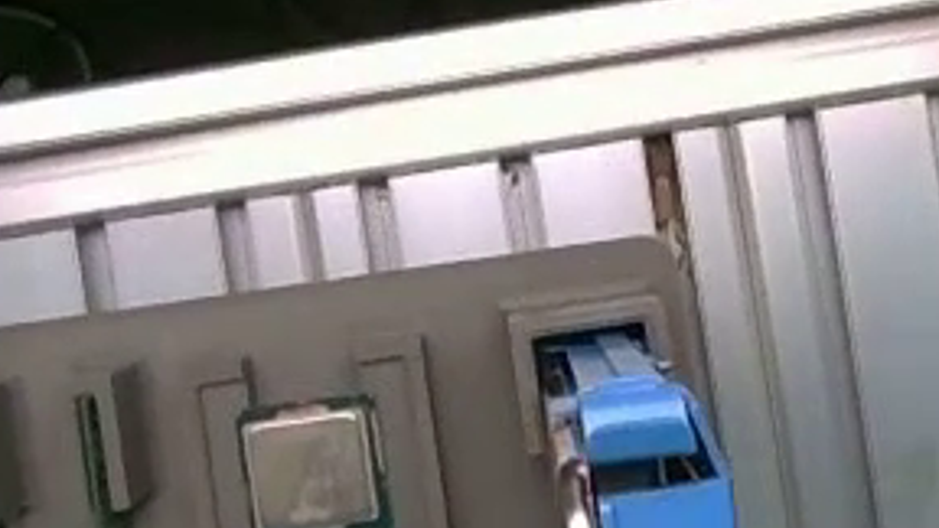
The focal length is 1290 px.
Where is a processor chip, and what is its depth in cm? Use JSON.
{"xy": [311, 454], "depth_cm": 33.7}
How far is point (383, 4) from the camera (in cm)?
119.4
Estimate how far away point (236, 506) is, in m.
0.340
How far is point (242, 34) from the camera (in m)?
1.196
